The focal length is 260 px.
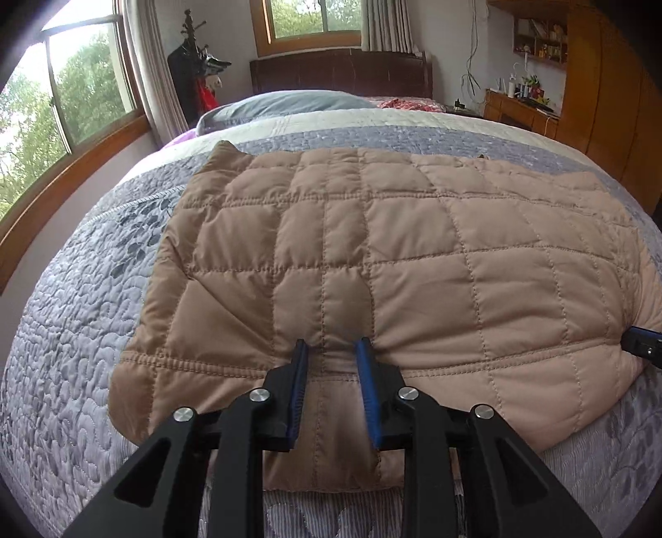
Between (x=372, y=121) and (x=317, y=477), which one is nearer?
(x=317, y=477)

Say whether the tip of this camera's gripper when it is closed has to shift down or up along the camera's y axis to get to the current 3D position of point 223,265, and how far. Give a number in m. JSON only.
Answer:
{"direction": "up", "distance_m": 0.044}

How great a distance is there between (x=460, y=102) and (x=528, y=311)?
297.0 centimetres

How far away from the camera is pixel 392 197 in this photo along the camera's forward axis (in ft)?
0.52

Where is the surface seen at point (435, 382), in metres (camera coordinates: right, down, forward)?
(0.048, 0.046, 0.102)

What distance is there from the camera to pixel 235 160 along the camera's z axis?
208 mm

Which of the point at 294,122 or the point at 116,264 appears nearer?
the point at 116,264

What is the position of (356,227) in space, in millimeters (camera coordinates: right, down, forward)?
(15, -32, 147)

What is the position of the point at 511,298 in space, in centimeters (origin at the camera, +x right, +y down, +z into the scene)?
(9.4, 0.9, 10.8)

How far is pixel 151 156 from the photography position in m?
0.52

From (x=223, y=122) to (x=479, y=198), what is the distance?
36.87 inches

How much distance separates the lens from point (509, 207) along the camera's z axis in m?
0.14

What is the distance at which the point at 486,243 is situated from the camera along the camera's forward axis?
0.412 ft

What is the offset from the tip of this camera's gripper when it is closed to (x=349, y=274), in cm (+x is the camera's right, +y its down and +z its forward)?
(1.0, -3.9, 0.1)

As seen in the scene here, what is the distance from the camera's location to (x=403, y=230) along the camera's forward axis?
0.461 feet

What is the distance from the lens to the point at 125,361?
0.317 ft

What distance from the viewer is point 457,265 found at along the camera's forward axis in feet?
0.40

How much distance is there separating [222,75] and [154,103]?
3.519 feet

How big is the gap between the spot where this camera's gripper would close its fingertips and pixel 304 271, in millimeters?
42

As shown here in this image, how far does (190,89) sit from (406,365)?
2340 mm

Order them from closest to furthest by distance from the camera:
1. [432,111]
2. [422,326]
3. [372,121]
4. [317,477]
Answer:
[317,477]
[422,326]
[372,121]
[432,111]

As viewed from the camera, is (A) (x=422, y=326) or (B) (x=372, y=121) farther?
(B) (x=372, y=121)

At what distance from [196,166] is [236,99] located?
238.3cm

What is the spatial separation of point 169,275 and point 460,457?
0.16 meters

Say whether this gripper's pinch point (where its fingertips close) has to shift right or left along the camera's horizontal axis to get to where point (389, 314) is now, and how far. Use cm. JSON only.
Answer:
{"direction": "right", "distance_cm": 2.9}

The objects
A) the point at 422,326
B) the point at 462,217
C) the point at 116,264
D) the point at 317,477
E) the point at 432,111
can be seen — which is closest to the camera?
the point at 317,477

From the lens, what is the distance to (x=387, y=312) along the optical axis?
4.71 inches
